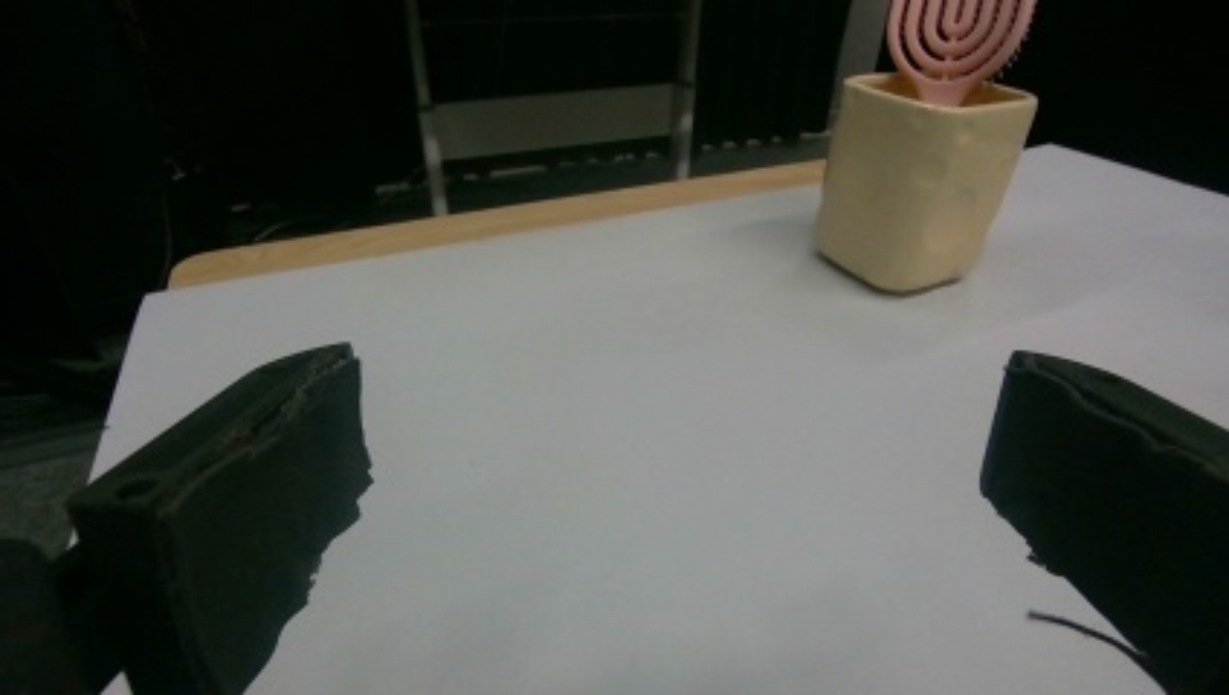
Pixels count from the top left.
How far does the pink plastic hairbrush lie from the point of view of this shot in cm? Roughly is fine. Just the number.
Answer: 35
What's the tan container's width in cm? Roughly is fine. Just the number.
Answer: 10
